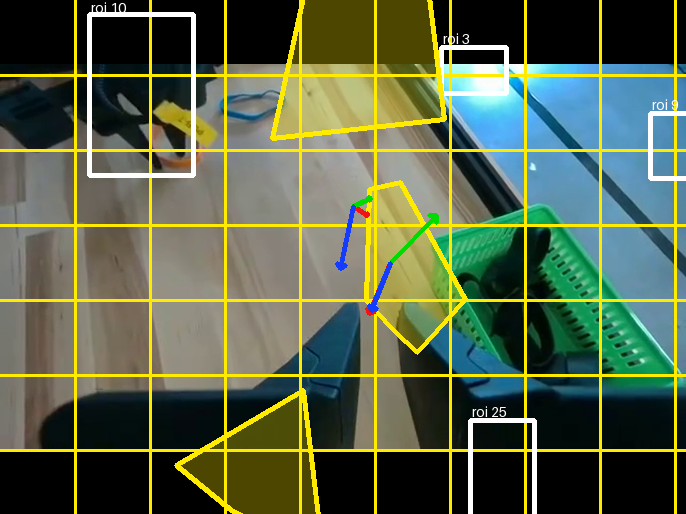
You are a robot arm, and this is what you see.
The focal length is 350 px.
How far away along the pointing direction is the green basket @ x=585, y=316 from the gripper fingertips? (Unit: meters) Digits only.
0.142
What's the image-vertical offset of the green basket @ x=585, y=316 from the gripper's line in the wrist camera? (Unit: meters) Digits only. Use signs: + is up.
-0.083
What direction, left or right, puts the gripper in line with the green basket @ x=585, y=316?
right
